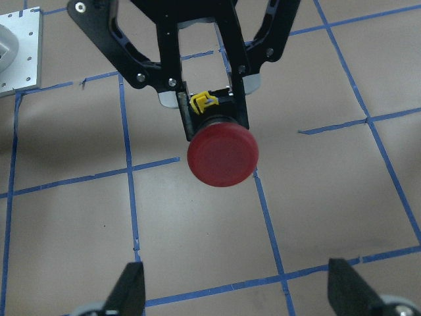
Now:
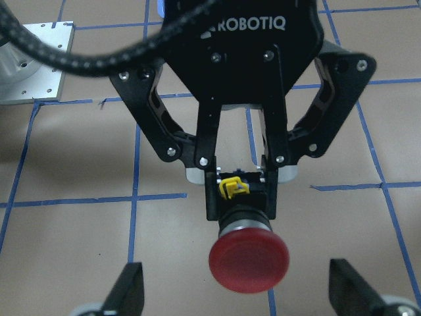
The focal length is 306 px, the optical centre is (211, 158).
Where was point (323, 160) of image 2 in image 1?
[307, 104]
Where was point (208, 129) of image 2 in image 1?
[167, 48]
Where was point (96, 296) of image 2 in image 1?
[106, 265]
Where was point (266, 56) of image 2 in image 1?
out of view
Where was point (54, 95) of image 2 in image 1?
[34, 83]
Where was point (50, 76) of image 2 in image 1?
[26, 64]
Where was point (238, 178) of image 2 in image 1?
[206, 92]
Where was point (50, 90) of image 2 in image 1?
[29, 78]
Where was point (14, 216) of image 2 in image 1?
[16, 204]
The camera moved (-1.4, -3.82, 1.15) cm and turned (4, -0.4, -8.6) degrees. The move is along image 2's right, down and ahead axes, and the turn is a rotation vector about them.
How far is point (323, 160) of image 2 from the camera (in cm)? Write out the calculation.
Match in image 1: (307, 104)
Lens distortion: small
Corrected for the turn = (307, 104) rotated by (-4, 0.4, 8.6) degrees = (314, 141)
Parallax in y = 141 − 160 = -19 px
Pixels from centre = 141 − 158 = -17 px
Depth = (focal length × move down − pixels from centre × move ahead) / parallax = (306 × (-3.82) − (-17) × 1.15) / (-19) = (-1168.92 − (-19.55)) / (-19) = -1149.37 / (-19) = 60.5 cm
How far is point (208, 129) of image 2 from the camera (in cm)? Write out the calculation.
Match in image 1: (167, 48)
Lens distortion: small
Corrected for the turn = (167, 48) rotated by (-4, 0.4, 8.6) degrees = (185, 67)
Parallax in y = 67 − 129 = -62 px
Pixels from centre = 67 − 158 = -91 px
Depth = (focal length × move down − pixels from centre × move ahead) / parallax = (306 × (-3.82) − (-91) × 1.15) / (-62) = (-1168.92 − (-104.65)) / (-62) = -1064.27 / (-62) = 17.2 cm
